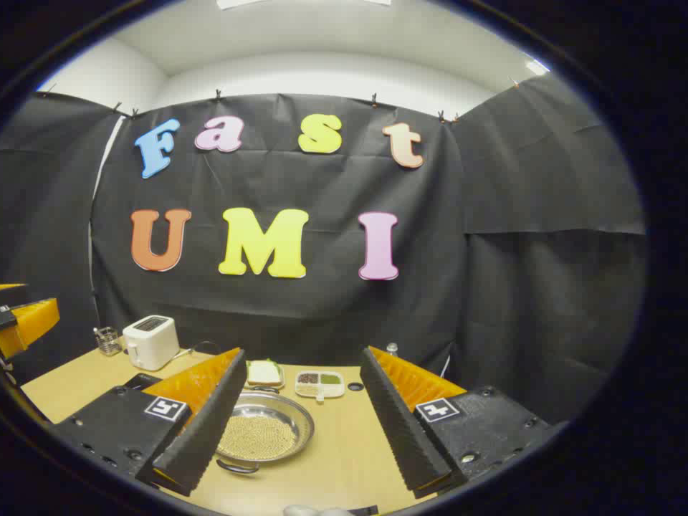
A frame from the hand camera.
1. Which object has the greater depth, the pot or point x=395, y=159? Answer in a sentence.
As for the pot and point x=395, y=159, the farther away is point x=395, y=159.
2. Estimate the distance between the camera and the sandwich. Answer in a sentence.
From where the picture was taken, the sandwich is about 628 mm away.
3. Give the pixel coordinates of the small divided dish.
x=320, y=383
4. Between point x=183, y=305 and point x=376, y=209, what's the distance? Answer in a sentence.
Measured point to point, point x=183, y=305 and point x=376, y=209 are 935 mm apart.
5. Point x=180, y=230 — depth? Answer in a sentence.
The z-distance from the camera to point x=180, y=230 is 784 mm.
